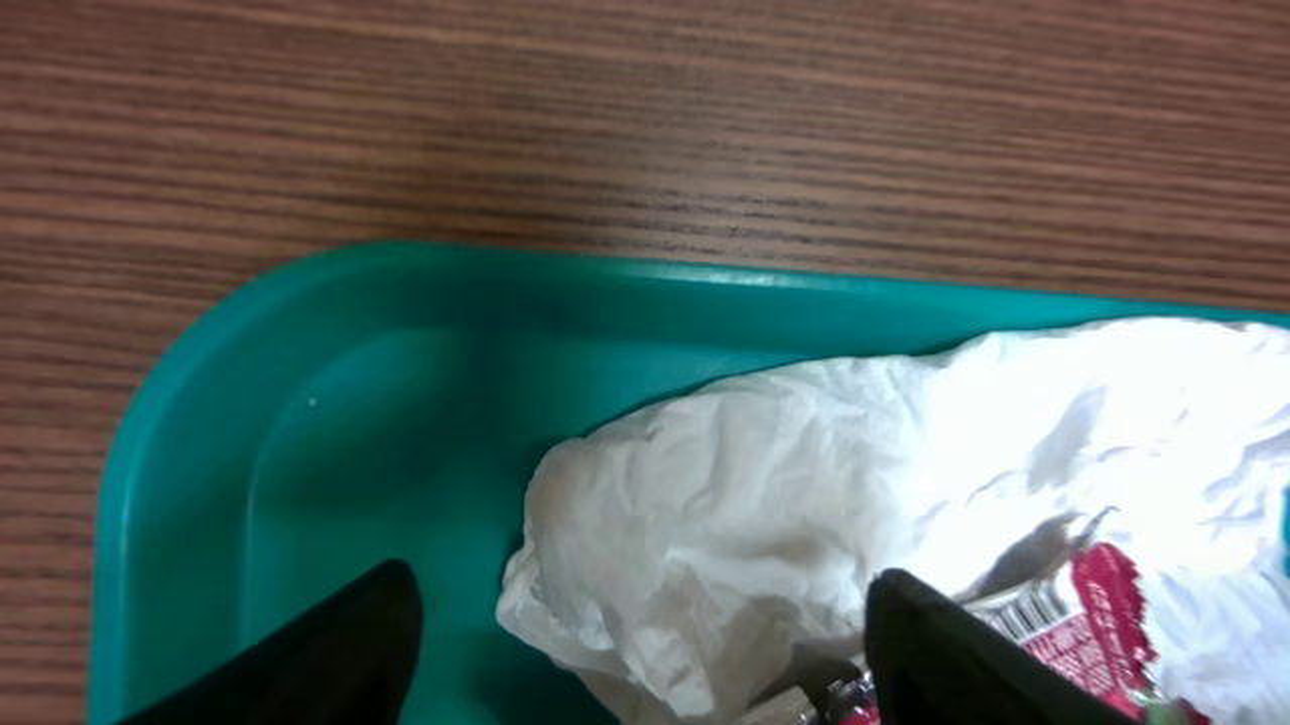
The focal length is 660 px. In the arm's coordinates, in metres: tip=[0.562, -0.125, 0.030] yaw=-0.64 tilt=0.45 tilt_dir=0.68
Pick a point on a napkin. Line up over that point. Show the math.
Napkin: pixel (809, 484)
Spot straight below the gripper: (634, 573)
Error right in the picture ~ 0.030 m
Error up in the picture ~ 0.013 m
Picture right, in the arm's axes = (cos(yaw), sin(yaw)) = (cos(-0.64), sin(-0.64)) = (0.802, -0.597)
Picture up, in the arm's axes = (-sin(yaw), cos(yaw)) = (0.597, 0.802)
Move = error right * picture right + error up * picture up = 0.030 * (0.802, -0.597) + 0.013 * (0.597, 0.802) = (0.032, -0.007) m
New position = tip + move = (0.562, -0.125) + (0.032, -0.007) = (0.594, -0.132) m
Distance to move = sqrt(0.032**2 + (-0.007)**2) = 0.033 m
Lined up to begin with (within 0.02 m)? 0.033 >= 0.02, so no
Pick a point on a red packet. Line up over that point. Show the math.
Red packet: pixel (1101, 617)
Spot straight below the gripper: (634, 573)
Error right in the picture ~ 0.090 m
Error up in the picture ~ -0.014 m
Picture right, in the arm's axes = (cos(yaw), sin(yaw)) = (cos(-0.64), sin(-0.64)) = (0.802, -0.597)
Picture up, in the arm's axes = (-sin(yaw), cos(yaw)) = (0.597, 0.802)
Move = error right * picture right + error up * picture up = 0.090 * (0.802, -0.597) + (-0.014) * (0.597, 0.802) = (0.064, -0.065) m
New position = tip + move = (0.562, -0.125) + (0.064, -0.065) = (0.626, -0.190) m
Distance to move = sqrt(0.064**2 + (-0.065)**2) = 0.091 m
Lined up to begin with (within 0.02 m)? 0.091 >= 0.02, so no
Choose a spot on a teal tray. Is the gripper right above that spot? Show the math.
Teal tray: pixel (303, 403)
Spot straight below the gripper: (634, 573)
Error right in the picture ~ -0.059 m
Error up in the picture ~ 0.025 m
Picture right, in the arm's axes = (cos(yaw), sin(yaw)) = (cos(-0.64), sin(-0.64)) = (0.802, -0.597)
Picture up, in the arm's axes = (-sin(yaw), cos(yaw)) = (0.597, 0.802)
Move = error right * picture right + error up * picture up = -0.059 * (0.802, -0.597) + 0.025 * (0.597, 0.802) = (-0.032, 0.055) m
New position = tip + move = (0.562, -0.125) + (-0.032, 0.055) = (0.530, -0.070) m
Distance to move = sqrt((-0.032)**2 + 0.055**2) = 0.064 m
Lined up (within 0.02 m)? 0.064 >= 0.02, so no
